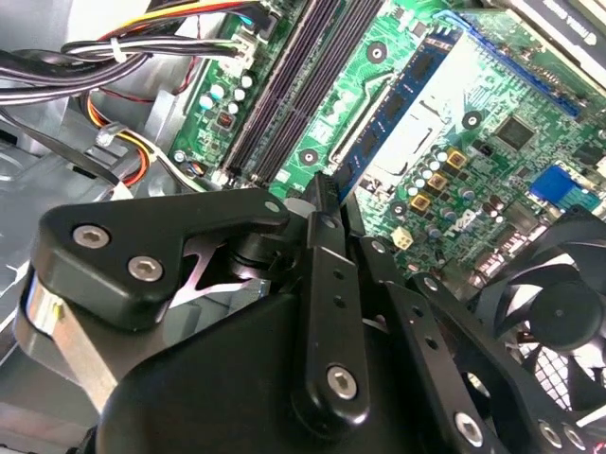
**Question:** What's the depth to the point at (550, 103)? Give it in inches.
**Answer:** Roughly 9in from the viewpoint.

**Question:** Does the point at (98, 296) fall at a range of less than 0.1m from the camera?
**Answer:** Yes.

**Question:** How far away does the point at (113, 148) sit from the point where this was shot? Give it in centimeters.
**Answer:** The depth is 22cm.

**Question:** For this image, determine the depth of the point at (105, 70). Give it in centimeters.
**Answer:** It's 17cm away.

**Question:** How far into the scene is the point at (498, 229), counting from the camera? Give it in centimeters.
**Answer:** The point at (498, 229) sits about 28cm away.

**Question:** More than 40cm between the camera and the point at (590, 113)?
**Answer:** No.

